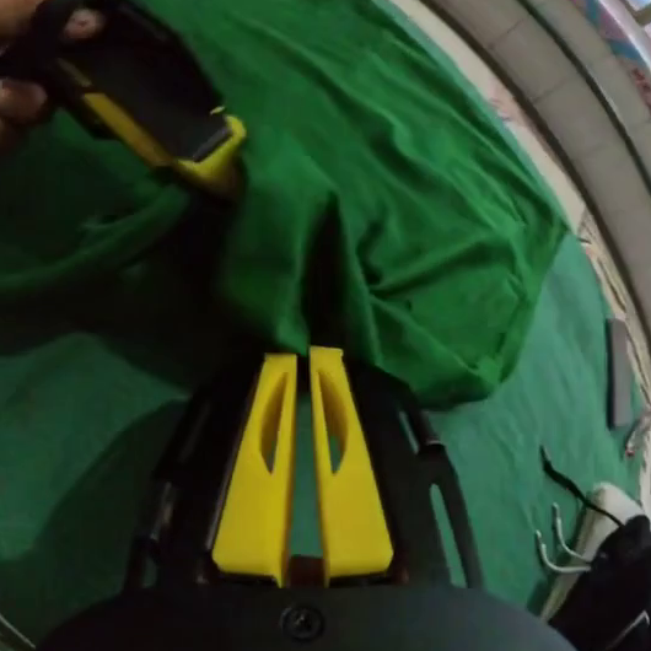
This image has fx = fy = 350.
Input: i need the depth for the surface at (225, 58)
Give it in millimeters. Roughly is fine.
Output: 260
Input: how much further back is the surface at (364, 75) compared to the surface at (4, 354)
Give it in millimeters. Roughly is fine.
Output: 198
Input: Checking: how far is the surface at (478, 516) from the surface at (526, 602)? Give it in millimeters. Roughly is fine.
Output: 189
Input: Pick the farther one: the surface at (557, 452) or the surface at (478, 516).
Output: surface at (557, 452)
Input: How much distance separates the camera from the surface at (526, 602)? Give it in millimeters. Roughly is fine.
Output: 296
